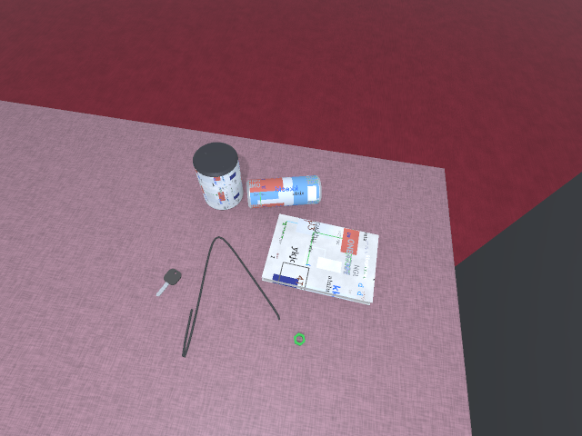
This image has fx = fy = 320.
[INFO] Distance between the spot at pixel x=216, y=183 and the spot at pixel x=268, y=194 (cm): 9.4
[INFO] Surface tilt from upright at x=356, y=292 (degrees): 90
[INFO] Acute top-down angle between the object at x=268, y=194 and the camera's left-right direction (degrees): 7
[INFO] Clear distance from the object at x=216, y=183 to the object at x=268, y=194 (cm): 0.9
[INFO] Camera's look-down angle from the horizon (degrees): 60
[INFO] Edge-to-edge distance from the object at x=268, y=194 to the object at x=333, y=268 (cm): 1.5
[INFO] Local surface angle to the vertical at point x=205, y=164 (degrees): 90
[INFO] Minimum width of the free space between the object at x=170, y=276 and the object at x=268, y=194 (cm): 16.4
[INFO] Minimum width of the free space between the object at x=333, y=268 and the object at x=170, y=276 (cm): 13.4
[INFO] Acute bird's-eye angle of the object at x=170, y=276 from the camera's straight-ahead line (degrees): 26
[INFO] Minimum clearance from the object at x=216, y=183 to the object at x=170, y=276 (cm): 13.0
